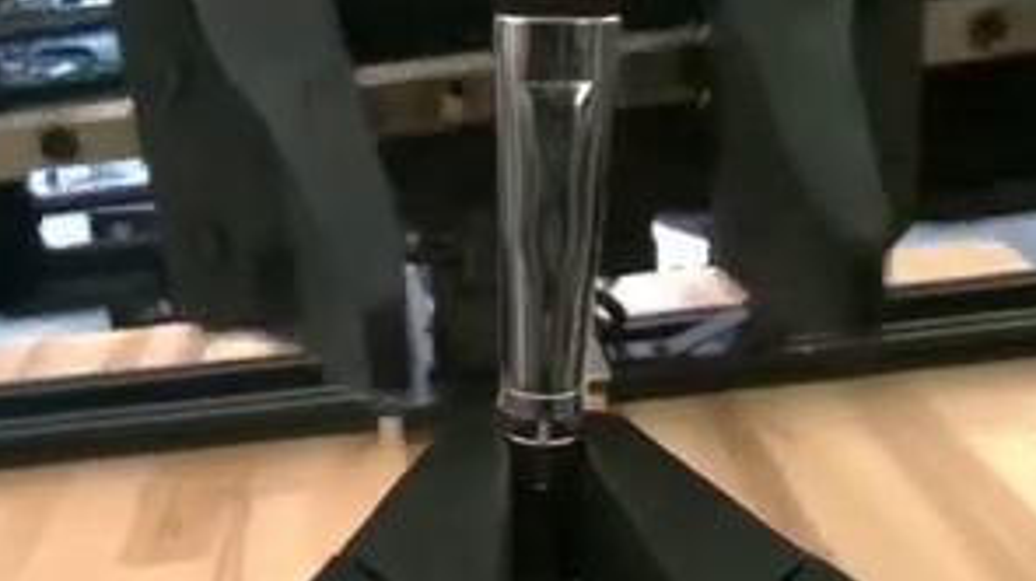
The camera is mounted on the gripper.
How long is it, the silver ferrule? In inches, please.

About 1.4 inches.

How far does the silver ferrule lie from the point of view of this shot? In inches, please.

About 3.7 inches.

